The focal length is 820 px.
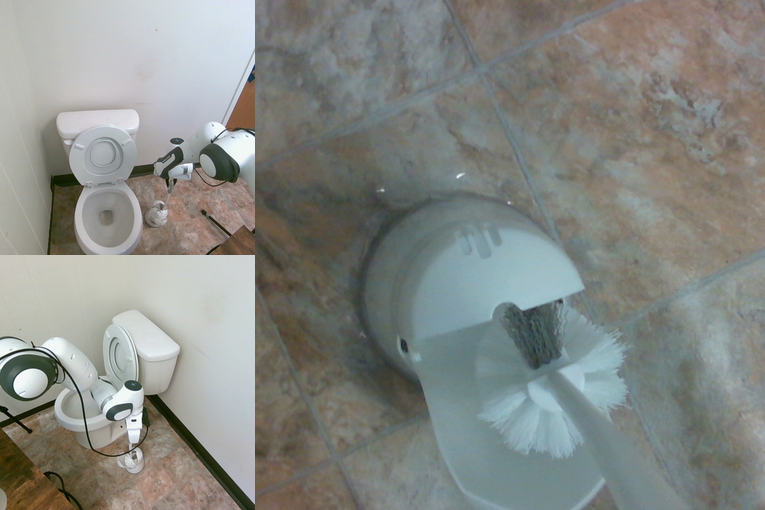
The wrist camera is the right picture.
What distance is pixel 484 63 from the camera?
558 mm

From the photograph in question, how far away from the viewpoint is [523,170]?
0.56 meters

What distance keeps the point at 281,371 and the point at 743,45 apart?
38.3cm

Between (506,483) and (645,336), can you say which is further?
(645,336)

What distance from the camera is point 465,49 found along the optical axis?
0.56m

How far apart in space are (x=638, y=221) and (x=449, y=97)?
6.05 inches

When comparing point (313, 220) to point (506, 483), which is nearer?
point (506, 483)

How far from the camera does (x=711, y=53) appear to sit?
57.0cm

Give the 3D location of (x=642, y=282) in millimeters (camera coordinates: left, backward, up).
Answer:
(-92, -569, -19)

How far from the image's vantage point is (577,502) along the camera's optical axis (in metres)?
0.41

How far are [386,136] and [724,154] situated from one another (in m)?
0.23

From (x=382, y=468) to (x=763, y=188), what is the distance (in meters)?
0.32

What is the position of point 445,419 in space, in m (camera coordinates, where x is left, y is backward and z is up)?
(0.033, -0.425, -0.085)

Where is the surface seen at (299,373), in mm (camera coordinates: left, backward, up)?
(140, -552, -79)

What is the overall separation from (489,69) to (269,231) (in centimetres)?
18.1

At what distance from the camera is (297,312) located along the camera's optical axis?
0.55 m

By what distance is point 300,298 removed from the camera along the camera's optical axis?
0.55 metres

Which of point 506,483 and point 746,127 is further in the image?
point 746,127

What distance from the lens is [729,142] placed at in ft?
1.88

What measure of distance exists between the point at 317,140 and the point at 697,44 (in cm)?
26.5

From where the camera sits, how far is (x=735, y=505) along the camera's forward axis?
578 mm
